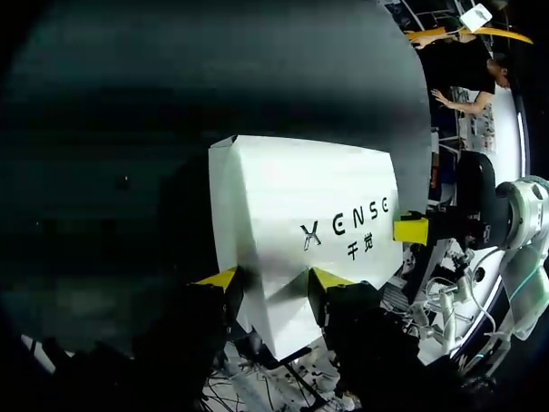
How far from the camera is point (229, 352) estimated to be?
0.82 metres

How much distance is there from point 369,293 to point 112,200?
6.42 inches

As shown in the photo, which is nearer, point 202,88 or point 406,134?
point 202,88

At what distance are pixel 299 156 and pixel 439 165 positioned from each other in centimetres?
439.5

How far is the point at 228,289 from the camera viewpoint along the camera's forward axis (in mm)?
83

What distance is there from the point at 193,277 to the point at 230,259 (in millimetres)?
55

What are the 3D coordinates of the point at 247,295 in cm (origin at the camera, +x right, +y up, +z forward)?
(-1.7, -5.5, 10.8)

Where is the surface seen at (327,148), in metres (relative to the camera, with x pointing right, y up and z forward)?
(0.036, 0.039, 0.123)

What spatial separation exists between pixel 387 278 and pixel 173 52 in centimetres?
28.8

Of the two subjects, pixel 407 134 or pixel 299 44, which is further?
pixel 407 134

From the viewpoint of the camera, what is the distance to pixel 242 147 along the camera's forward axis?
3.53 inches

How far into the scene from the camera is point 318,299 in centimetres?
8.6

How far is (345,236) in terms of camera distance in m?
0.13

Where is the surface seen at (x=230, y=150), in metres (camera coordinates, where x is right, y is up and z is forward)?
(-0.024, 0.029, 0.097)

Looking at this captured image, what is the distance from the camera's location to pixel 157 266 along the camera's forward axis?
0.12 m

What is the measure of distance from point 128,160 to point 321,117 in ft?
0.59

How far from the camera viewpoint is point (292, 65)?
149mm

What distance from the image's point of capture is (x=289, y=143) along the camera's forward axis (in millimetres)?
104

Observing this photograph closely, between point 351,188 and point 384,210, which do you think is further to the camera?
point 384,210

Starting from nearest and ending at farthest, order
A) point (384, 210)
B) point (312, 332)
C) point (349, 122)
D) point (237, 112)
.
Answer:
point (312, 332) → point (237, 112) → point (384, 210) → point (349, 122)

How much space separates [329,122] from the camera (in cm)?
18.7

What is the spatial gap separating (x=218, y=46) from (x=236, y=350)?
1252 millimetres

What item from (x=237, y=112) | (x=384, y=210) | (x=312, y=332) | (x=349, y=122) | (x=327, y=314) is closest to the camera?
(x=327, y=314)
